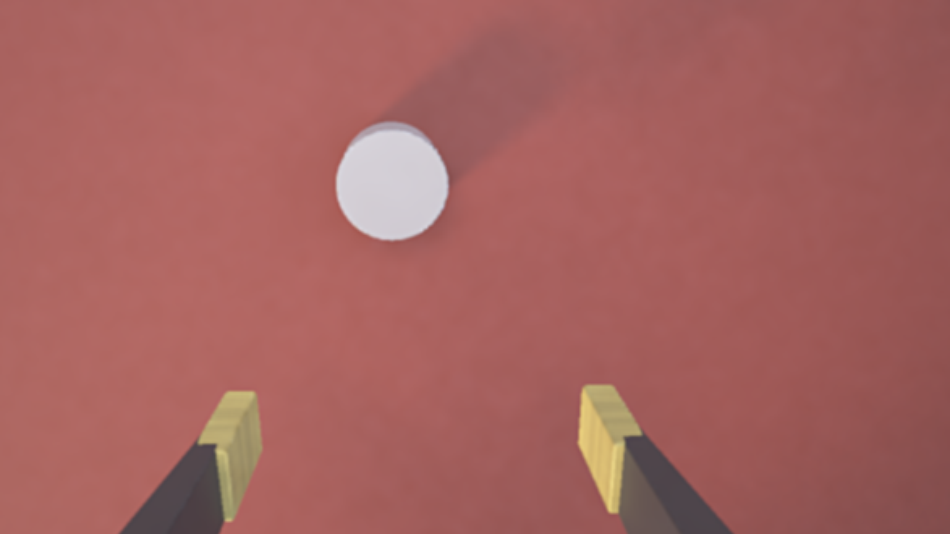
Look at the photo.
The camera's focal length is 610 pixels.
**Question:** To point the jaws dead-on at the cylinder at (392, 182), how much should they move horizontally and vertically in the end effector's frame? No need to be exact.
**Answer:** Adjust 8 mm to the left and 54 mm up.

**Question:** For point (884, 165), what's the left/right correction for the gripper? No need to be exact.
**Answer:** Roughly 167 mm to the right for point (884, 165).

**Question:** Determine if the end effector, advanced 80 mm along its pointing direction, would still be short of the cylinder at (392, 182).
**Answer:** no

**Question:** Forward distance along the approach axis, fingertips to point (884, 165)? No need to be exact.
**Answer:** Approx. 77 mm.

